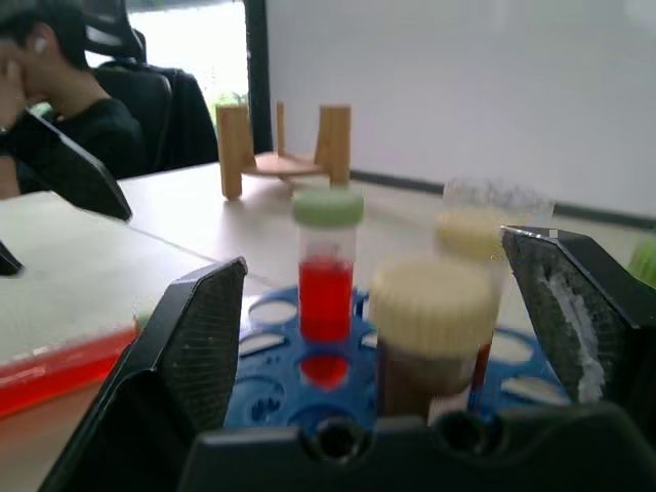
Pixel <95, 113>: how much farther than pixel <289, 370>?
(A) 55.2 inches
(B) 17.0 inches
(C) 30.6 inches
C
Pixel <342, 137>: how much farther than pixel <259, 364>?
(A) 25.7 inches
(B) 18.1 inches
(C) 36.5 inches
B
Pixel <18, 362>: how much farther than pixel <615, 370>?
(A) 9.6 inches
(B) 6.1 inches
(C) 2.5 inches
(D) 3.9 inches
B
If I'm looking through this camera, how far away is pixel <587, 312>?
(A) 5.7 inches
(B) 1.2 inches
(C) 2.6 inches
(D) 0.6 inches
C
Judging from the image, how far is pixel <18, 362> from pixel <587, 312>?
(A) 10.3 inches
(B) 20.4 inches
A
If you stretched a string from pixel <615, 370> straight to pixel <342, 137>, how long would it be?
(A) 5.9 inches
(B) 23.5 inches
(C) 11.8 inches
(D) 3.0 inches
B
